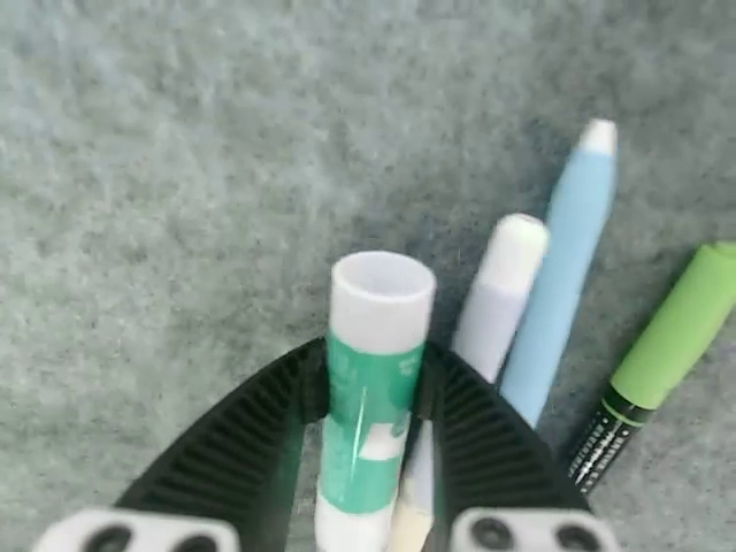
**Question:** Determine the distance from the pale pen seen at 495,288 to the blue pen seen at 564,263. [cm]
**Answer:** 1.6 centimeters

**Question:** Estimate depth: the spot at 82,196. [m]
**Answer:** 0.118 meters

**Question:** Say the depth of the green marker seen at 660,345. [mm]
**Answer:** 121 millimeters

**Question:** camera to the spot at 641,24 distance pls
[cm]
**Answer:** 10.4 centimeters

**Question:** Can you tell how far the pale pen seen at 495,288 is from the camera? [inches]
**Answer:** 4.5 inches

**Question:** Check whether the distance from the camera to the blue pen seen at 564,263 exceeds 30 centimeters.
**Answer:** No

